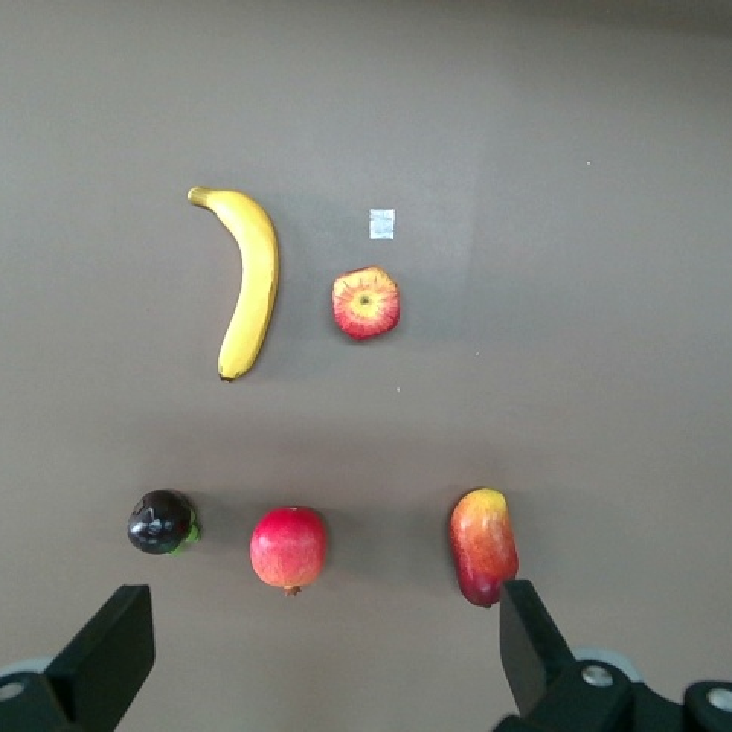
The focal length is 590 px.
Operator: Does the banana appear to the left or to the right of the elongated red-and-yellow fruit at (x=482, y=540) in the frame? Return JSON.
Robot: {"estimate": "left"}
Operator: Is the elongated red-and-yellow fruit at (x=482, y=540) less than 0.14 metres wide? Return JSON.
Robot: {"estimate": true}
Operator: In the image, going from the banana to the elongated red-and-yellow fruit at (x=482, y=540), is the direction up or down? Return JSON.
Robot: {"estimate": "down"}
